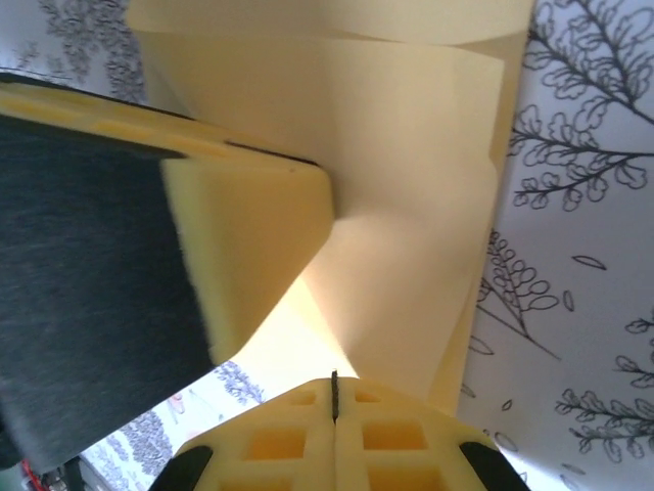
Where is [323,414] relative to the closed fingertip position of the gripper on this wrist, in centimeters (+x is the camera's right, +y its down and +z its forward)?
(-0.2, -0.5, -2.1)

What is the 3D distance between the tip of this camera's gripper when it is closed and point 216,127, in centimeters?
7.1

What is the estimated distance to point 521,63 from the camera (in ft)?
0.20

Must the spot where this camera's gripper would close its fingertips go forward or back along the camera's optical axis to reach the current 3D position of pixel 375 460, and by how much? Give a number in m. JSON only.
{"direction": "back", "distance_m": 0.035}

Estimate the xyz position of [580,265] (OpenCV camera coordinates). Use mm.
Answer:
(42, 3, 67)

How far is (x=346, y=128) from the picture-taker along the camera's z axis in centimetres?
8.3

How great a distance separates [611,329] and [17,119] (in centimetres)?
9.3

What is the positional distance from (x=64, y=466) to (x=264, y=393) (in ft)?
0.87

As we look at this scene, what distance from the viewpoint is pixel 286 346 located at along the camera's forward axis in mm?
117

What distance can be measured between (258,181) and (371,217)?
0.101ft

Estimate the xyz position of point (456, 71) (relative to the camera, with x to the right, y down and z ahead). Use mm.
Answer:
(22, -30, 68)

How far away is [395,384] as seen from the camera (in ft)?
0.32

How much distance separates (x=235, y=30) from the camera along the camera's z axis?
0.09m

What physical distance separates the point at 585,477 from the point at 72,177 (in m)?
0.10

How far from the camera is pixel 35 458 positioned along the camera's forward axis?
61 mm

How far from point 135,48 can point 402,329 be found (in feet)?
0.35

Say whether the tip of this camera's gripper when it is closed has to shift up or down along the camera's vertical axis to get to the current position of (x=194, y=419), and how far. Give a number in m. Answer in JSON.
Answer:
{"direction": "down", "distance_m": 0.037}

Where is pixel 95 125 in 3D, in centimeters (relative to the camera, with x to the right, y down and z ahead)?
(-3.7, -1.9, 6.2)

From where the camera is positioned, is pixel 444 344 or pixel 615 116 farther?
pixel 444 344

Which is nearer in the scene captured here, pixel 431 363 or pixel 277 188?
pixel 277 188

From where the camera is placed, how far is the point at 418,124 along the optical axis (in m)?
0.07

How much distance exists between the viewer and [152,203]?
2.09 inches

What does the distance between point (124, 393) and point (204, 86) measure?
0.246 feet

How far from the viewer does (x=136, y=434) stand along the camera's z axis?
21.0cm

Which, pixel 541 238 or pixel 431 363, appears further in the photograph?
pixel 431 363
